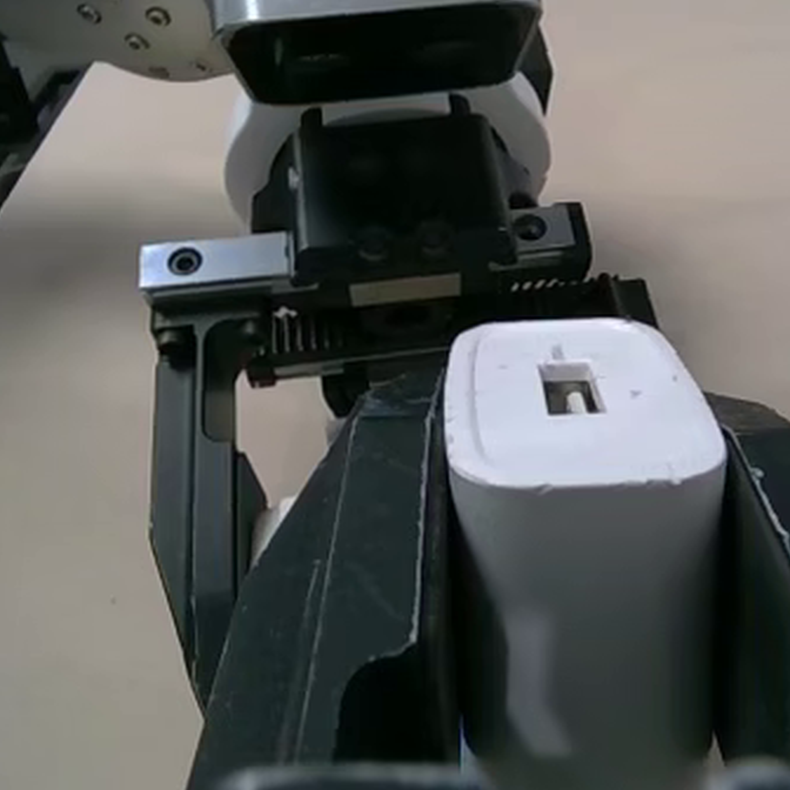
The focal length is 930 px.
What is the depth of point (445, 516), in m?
0.07
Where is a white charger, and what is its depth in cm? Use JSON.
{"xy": [581, 433], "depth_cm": 7.2}
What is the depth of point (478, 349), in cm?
8.7
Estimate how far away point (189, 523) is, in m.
0.13
